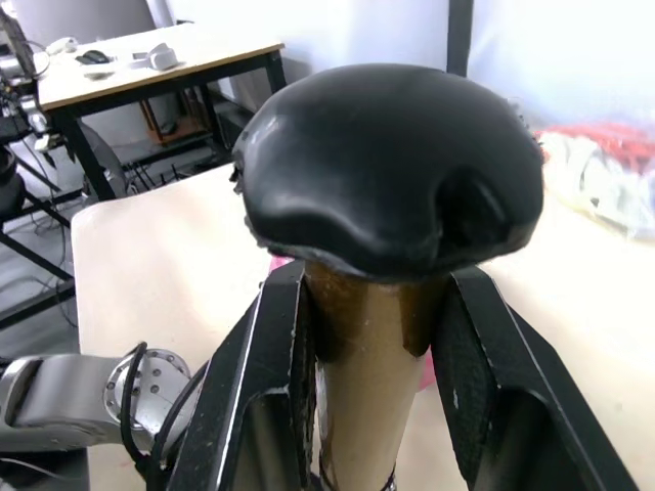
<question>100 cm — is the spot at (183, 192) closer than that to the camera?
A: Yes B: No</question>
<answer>A</answer>
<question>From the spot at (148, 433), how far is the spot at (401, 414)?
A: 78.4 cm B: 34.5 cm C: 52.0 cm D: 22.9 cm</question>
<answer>D</answer>
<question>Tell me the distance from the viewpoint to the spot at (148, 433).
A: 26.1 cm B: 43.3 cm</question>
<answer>A</answer>
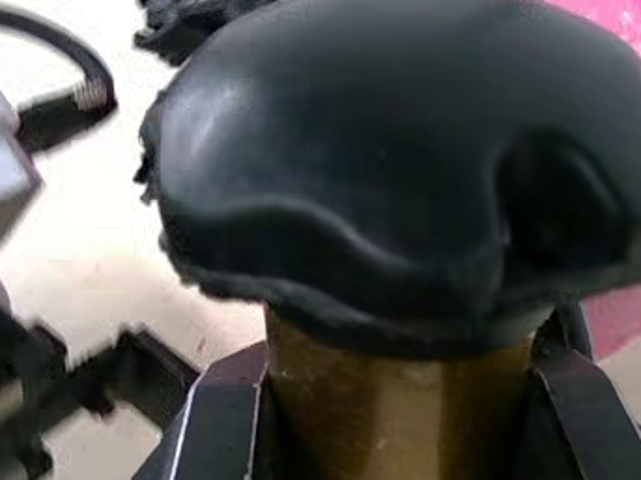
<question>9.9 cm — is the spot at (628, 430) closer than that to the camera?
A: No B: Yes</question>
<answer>B</answer>
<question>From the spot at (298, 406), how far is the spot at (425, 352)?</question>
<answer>1.7 cm</answer>
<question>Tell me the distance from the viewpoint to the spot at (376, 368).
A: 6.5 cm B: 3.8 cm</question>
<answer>A</answer>
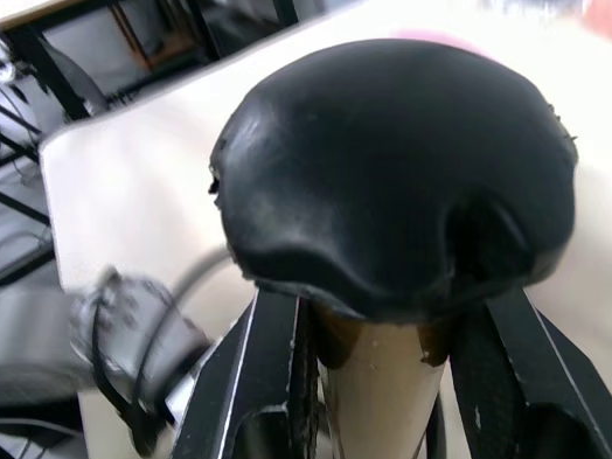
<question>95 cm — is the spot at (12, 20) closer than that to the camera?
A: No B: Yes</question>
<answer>A</answer>
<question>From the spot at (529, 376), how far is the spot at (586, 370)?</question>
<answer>0.9 cm</answer>
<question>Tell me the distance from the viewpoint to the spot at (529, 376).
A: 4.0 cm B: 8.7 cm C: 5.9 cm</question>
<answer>C</answer>
